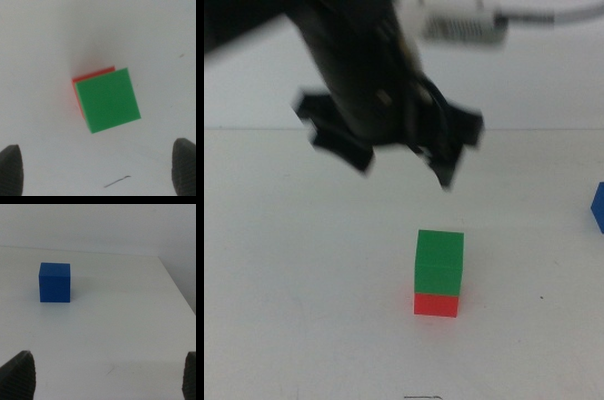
How much do the fingers need to go left or right to get in line with the green cube near <108, 100> in centimeters?
Answer:
1.1 right
What is the remaining forward travel for the fingers to reach the green cube near <108, 100> in centimeters? Digits only.
Answer:
10.9
